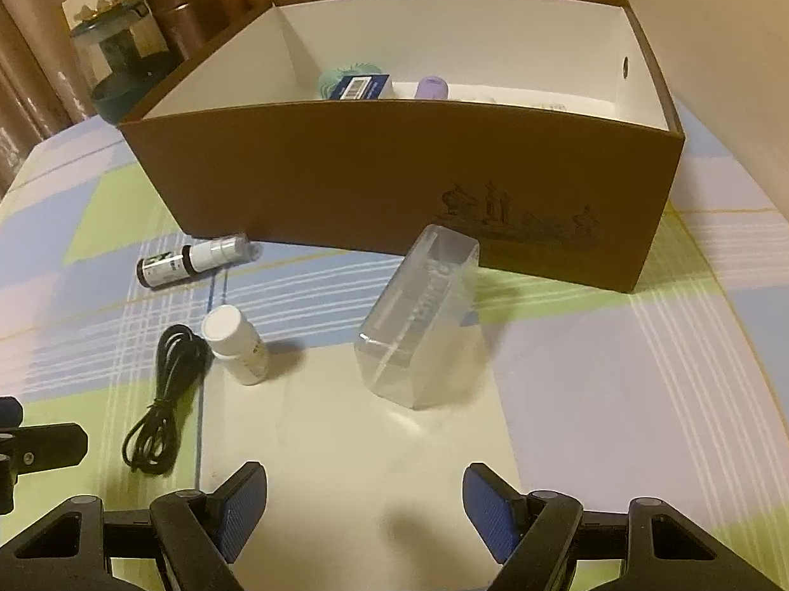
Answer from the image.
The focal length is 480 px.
Suppose you stand behind the camera facing the same way. Which shoulder, right or left, is the white-capped bottle at (226,330) closer to?
A. right B. left
B
Which word should not go in the gap of 'in real life, the white-capped bottle at (226,330) is ___ than the brown box at (558,161)', smaller or bigger?
A. bigger B. smaller
A
In the picture, is moving to the white-capped bottle at (226,330) from the centre a move towards or away from the left edge?
A. towards B. away from
A
Along a one-metre shelf, which could you line up fewer of, end to end: the brown box at (558,161) or the white-capped bottle at (226,330)?
A. the white-capped bottle B. the brown box
B
Suppose the brown box at (558,161) and a cup placed at the exact middle of the image trade positions. Which way does the brown box at (558,161) travel, right or left?
A. right B. left
B
